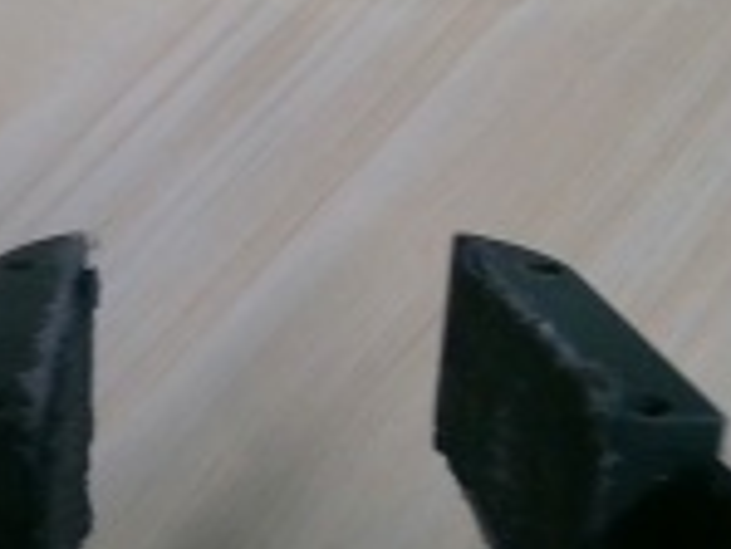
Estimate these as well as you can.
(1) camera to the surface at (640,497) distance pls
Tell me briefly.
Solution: Approximately 0.078 meters.
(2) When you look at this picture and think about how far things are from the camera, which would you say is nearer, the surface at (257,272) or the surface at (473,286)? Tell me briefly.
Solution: The surface at (473,286) is closer.
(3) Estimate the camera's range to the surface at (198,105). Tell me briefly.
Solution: Its depth is about 0.175 meters.
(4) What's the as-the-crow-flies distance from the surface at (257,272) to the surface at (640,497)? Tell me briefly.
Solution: Close to 0.093 meters.
